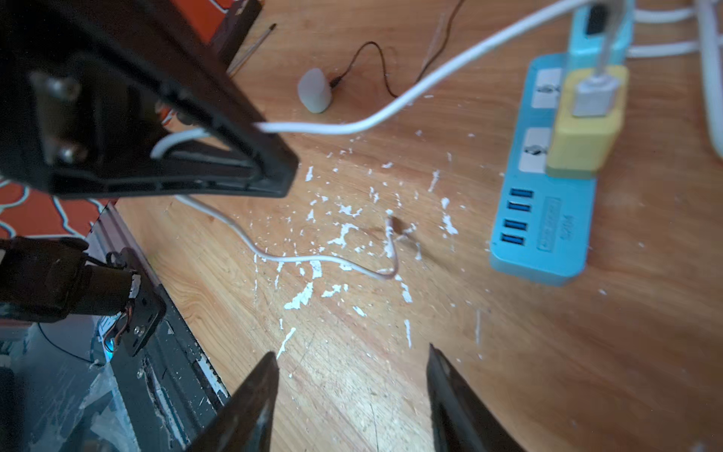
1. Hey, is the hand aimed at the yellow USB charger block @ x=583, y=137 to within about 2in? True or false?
False
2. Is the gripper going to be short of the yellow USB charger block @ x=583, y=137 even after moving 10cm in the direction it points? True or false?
False
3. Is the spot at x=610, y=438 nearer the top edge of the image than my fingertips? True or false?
False
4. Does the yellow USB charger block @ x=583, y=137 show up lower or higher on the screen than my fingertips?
Higher
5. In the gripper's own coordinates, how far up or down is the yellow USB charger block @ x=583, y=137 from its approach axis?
Up 2.6in
